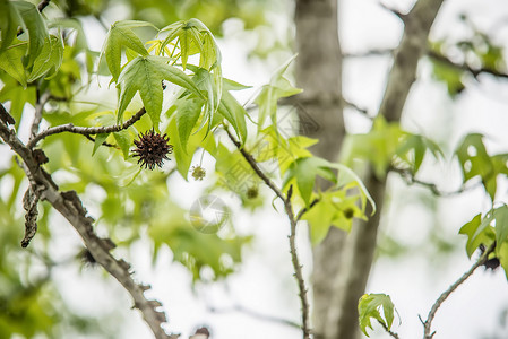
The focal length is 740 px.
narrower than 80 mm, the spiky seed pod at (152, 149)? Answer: Yes.
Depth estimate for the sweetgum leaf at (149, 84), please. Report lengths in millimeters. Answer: I'd say 538 mm.
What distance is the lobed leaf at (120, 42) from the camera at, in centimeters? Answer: I'd say 56.2 cm.
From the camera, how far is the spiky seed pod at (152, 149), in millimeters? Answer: The spiky seed pod at (152, 149) sits about 624 mm away.
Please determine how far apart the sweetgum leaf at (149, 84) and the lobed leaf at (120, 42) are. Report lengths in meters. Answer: I'd say 0.049 m.
